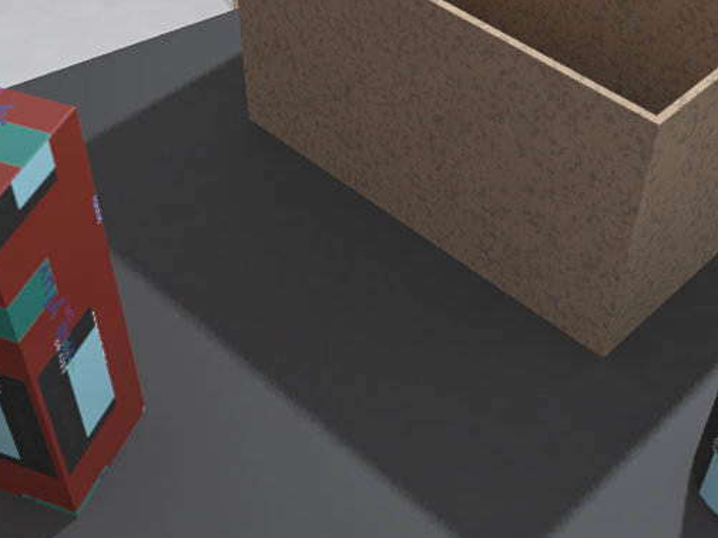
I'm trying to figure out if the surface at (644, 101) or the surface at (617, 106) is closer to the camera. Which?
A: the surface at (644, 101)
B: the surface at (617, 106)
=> B
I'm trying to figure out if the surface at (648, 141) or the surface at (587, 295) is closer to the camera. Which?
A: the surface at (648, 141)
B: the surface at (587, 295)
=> A
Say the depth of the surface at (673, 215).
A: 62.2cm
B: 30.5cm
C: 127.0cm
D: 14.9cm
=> A
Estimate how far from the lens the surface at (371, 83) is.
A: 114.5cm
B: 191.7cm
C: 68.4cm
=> C
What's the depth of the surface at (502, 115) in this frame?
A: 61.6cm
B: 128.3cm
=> A
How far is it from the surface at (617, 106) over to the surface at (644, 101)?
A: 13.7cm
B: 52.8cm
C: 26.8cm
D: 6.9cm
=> C
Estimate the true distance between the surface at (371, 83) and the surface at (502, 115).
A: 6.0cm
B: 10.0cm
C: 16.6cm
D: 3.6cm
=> B
